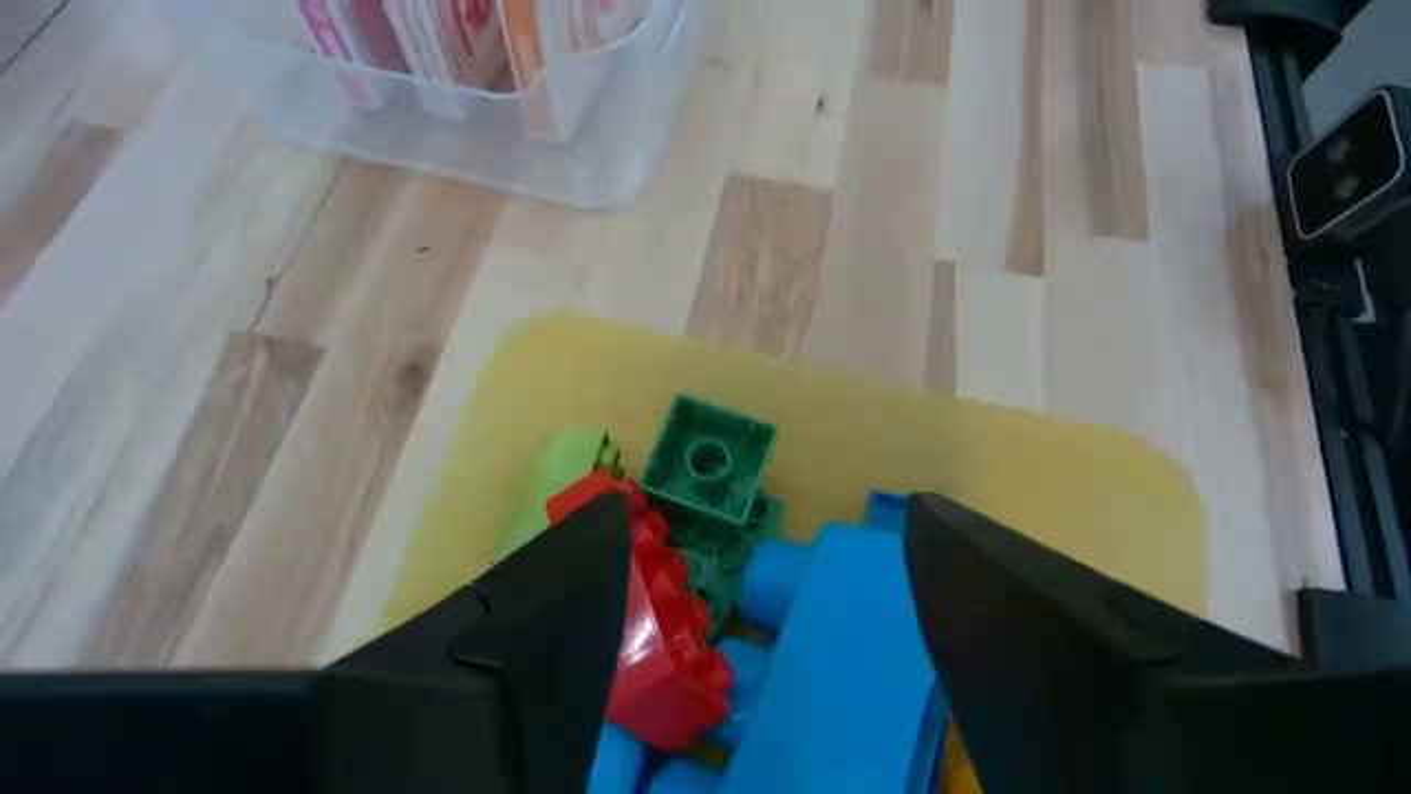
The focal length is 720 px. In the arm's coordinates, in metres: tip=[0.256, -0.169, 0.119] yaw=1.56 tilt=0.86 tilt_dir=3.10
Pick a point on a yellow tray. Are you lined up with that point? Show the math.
Yellow tray: at (1103, 497)
Where the gripper would land, going straight down: (736, 644)
Offset right in the picture ≈ 0.138 m
Offset up in the picture ≈ 0.060 m
Picture right, in the arm's axes = (cos(yaw), sin(yaw)) = (cos(1.56), sin(1.56)) = (0.011, 1.000)
Picture up, in the arm's axes = (-sin(yaw), cos(yaw)) = (-1.000, 0.011)
Move = offset right · picture right + offset up · picture up = 0.138 · (0.011, 1.000) + 0.060 · (-1.000, 0.011) = (-0.058, 0.139) m
New position = tip + move = (0.256, -0.169) + (-0.058, 0.139) = (0.198, -0.030) m
Length of the move = √((-0.058)² + 0.139²) = 0.151 m
Lined up (within 0.02 m)? 0.151 ≥ 0.02, so no
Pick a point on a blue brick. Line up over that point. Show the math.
Blue brick: at (849, 664)
Where the gripper would land, going straight down: (736, 644)
Offset right in the picture ≈ 0.027 m
Offset up in the picture ≈ -0.007 m
Picture right, in the arm's axes = (cos(yaw), sin(yaw)) = (cos(1.56), sin(1.56)) = (0.011, 1.000)
Picture up, in the arm's axes = (-sin(yaw), cos(yaw)) = (-1.000, 0.011)
Move = offset right · picture right + offset up · picture up = 0.027 · (0.011, 1.000) + (-0.007) · (-1.000, 0.011) = (0.007, 0.027) m
New position = tip + move = (0.256, -0.169) + (0.007, 0.027) = (0.263, -0.142) m
Length of the move = √(0.007² + 0.027²) = 0.028 m
Lined up already (within 0.02 m)? 0.028 ≥ 0.02, so no
